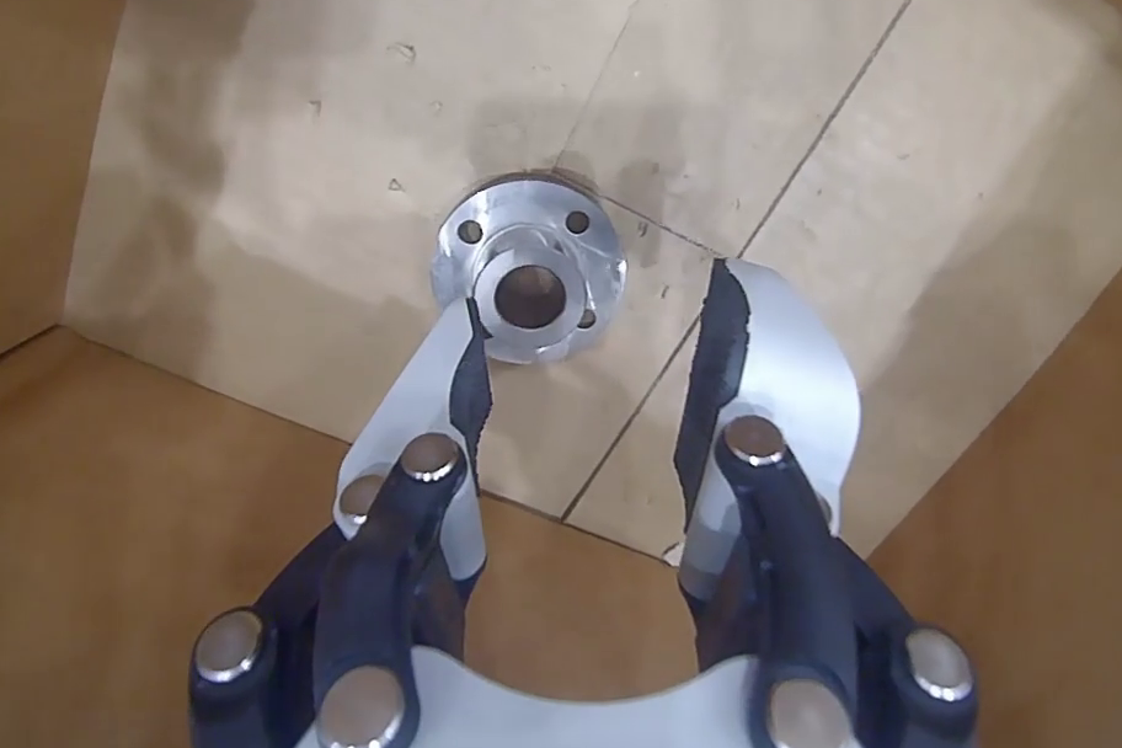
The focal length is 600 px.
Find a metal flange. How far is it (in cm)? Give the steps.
Location: (532, 286)
Endpoints: (465, 200), (599, 334)
Span in the image = √((599 − 465)² + (334 − 200)²) = 190 px
Actual span ≈ 5.3 cm
Depth = focal length × actual span ÷ span in the image = 600 × 5.3 ÷ 190 = 16.7 cm
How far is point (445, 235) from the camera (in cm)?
16.2
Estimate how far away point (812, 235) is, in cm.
17.5
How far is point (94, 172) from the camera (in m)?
0.158
